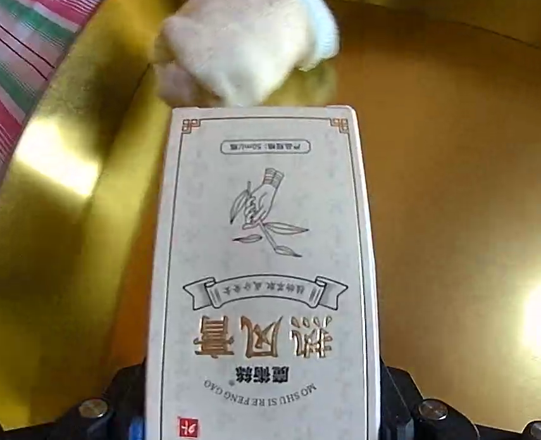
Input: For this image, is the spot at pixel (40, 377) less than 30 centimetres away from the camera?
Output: yes
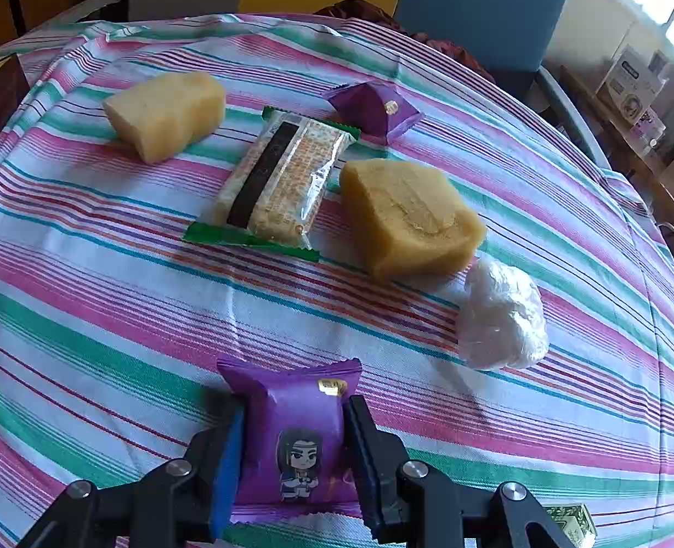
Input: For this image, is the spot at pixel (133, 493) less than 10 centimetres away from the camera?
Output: yes
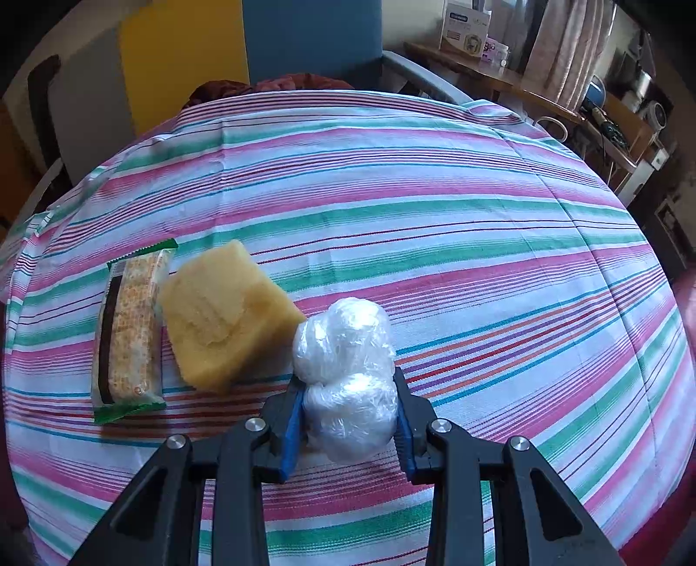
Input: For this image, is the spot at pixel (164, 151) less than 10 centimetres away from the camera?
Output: no
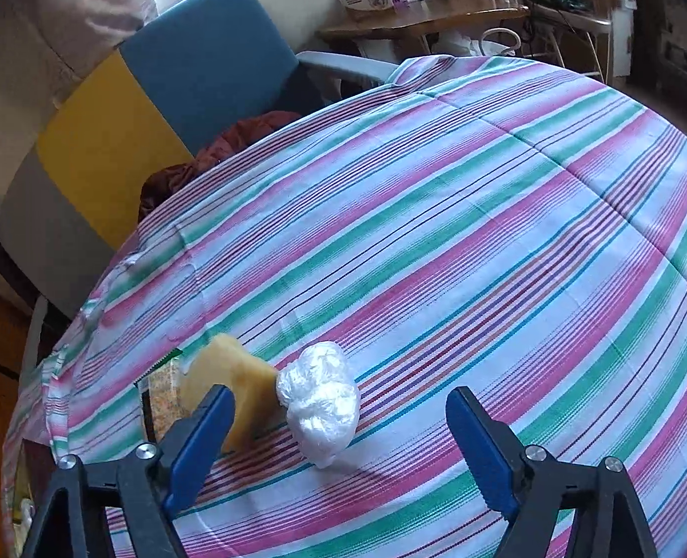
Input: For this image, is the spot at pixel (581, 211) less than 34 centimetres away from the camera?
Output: yes
